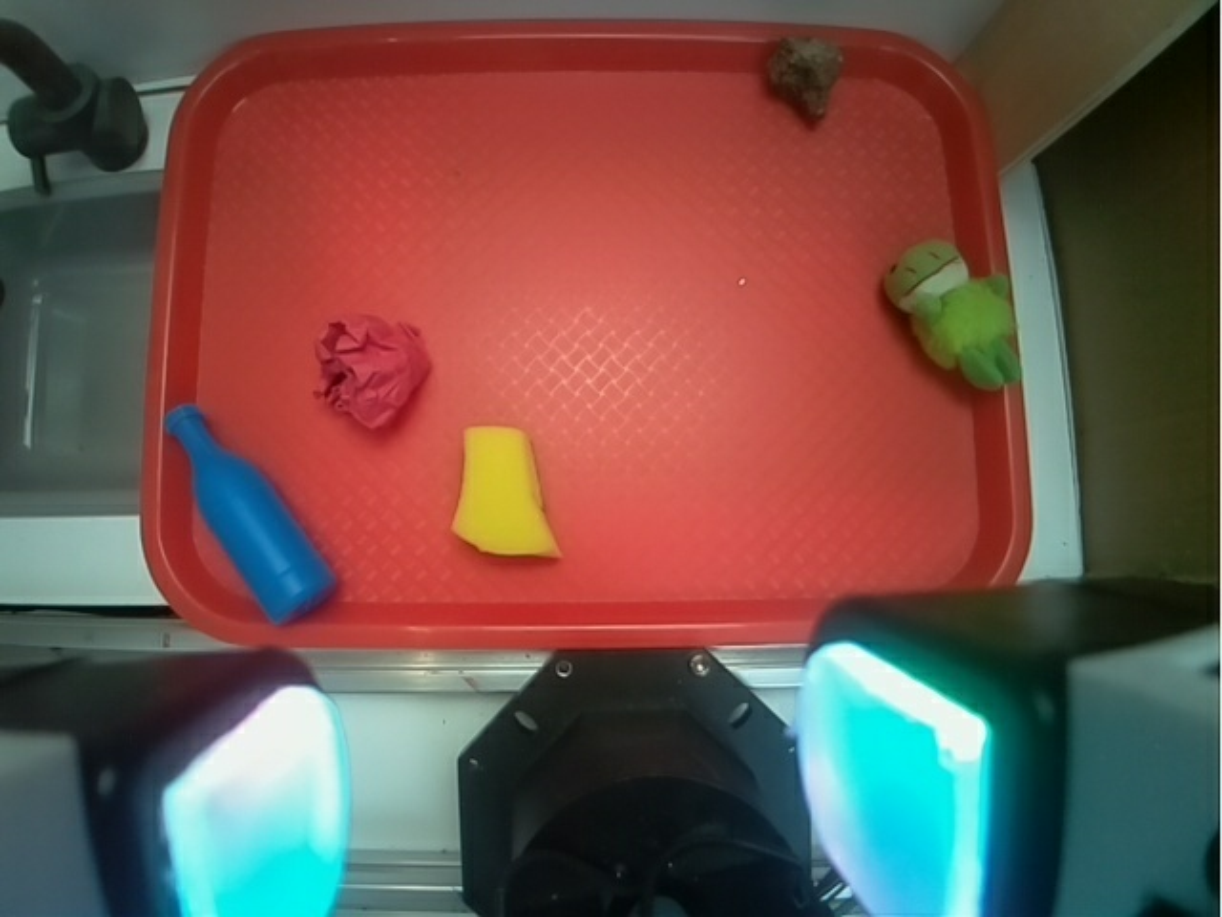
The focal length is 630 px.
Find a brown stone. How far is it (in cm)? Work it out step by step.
Position in the image: (804, 73)
Edges: (766, 63), (833, 87)
Size in pixels = √((833 - 766)² + (87 - 63)²) = 71 px
Real size ≈ 3.5 cm
Distance from the camera = focal length × real size / size in pixels = 630 × 3.5 / 71 = 31.1 cm
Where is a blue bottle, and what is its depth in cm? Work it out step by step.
Position in the image: (251, 516)
Edges: (175, 408), (310, 610)
Size in pixels = √((310 - 175)² + (610 - 408)²) = 243 px
Real size ≈ 10.8 cm
Distance from the camera = focal length × real size / size in pixels = 630 × 10.8 / 243 = 28.0 cm
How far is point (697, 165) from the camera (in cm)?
30.5
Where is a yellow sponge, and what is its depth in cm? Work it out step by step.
Position in the image: (505, 495)
Edges: (505, 426), (505, 554)
Size in pixels = 554 - 426 = 128 px
Real size ≈ 5.4 cm
Distance from the camera = focal length × real size / size in pixels = 630 × 5.4 / 128 = 26.6 cm
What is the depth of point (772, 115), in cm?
30.8
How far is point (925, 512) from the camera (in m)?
0.292
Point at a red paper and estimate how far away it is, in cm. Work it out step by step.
Position in the image: (371, 369)
Edges: (321, 334), (414, 393)
Size in pixels = √((414 - 321)² + (393 - 334)²) = 110 px
Real size ≈ 4.4 cm
Distance from the camera = focal length × real size / size in pixels = 630 × 4.4 / 110 = 25.2 cm
